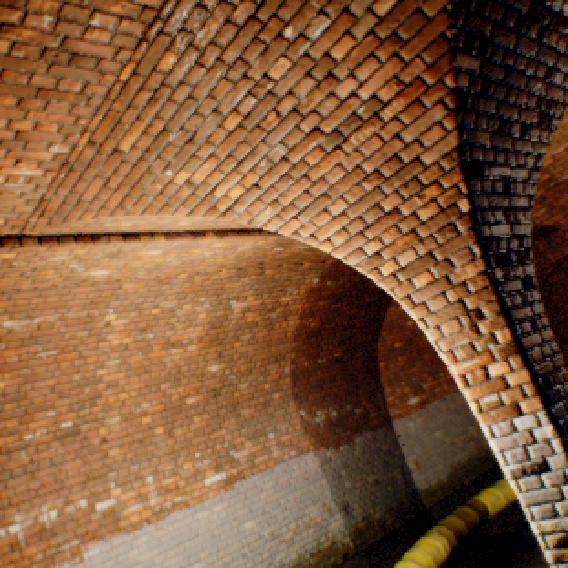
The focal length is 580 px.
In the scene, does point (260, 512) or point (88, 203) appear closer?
point (88, 203)

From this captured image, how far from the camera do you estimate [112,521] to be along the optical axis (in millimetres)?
6529

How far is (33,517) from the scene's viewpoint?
596cm

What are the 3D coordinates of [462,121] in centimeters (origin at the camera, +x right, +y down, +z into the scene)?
(100, -91, 354)

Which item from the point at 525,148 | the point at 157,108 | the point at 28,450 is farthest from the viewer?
the point at 28,450

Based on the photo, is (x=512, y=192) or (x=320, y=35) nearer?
(x=320, y=35)

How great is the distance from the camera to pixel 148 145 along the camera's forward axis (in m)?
3.86

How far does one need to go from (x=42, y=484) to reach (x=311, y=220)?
4.37 meters

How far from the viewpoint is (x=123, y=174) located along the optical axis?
13.3 ft

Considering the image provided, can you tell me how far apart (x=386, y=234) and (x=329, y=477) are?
6.08 metres

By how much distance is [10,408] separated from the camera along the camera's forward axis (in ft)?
19.4

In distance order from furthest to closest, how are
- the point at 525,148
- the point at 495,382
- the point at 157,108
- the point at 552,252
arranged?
the point at 552,252, the point at 525,148, the point at 495,382, the point at 157,108

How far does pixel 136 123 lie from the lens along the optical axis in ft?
12.1

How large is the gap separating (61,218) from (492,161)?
306cm

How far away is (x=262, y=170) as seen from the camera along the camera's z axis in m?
4.04

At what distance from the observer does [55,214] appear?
4.33m

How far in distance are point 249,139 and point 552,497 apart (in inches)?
116

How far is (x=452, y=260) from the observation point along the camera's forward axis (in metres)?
3.92

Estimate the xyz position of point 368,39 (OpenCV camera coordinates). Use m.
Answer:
(0.43, -1.29, 3.29)

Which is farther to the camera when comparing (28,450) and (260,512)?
(260,512)

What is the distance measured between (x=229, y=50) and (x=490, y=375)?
2.57 meters

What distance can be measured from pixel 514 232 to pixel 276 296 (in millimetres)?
4642

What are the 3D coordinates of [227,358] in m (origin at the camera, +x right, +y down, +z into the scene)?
(-0.83, 1.08, 8.18)
